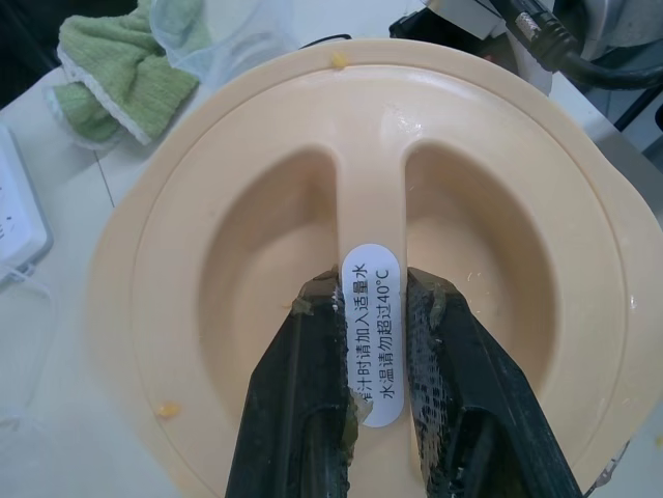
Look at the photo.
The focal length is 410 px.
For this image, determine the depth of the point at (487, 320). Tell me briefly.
It's 11.3 centimeters away.

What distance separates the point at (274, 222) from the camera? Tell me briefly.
11.5 centimeters or so.

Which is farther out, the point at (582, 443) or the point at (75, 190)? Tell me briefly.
Probably the point at (75, 190).

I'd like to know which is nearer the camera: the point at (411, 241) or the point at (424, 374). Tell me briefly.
the point at (424, 374)

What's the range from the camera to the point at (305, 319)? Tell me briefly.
It's 7.8 centimeters away.

